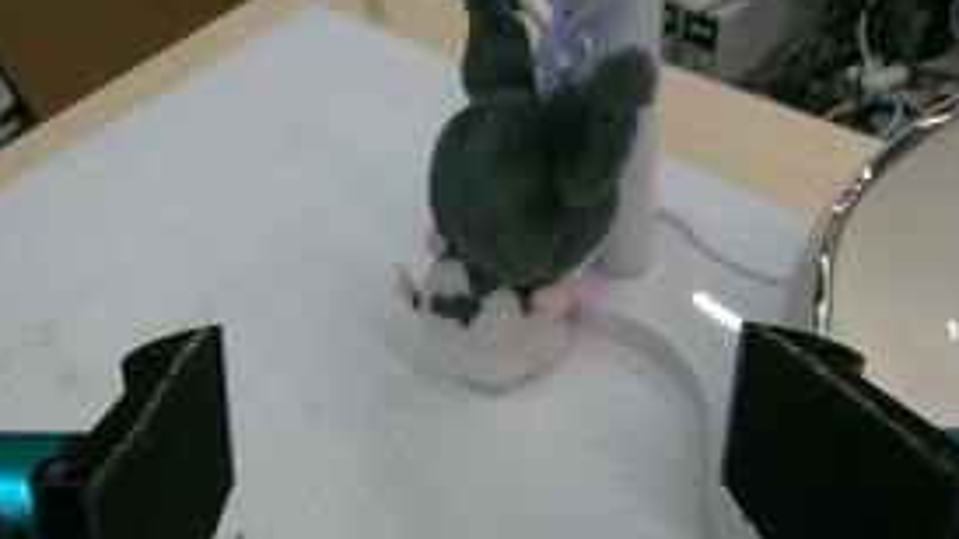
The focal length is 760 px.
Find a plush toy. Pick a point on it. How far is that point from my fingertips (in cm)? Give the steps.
Where the fingertips would meet: at (458, 390), depth ≈ 11.2 cm
Plush toy: at (530, 145), depth ≈ 21.5 cm
Ahead = object depth - fingertip depth = 21.5 - 11.2 = 10.3 cm
Right of the fingertips ≈ 2.8 cm
Down from the fingertips ≈ -6.3 cm
Distance = √(ahead² + right² + down²) = √(10.3² + 2.8² + (-6.3)²) = 12.4 cm
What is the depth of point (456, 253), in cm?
25.3
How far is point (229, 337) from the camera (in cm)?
32.9
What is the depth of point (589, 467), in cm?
25.3
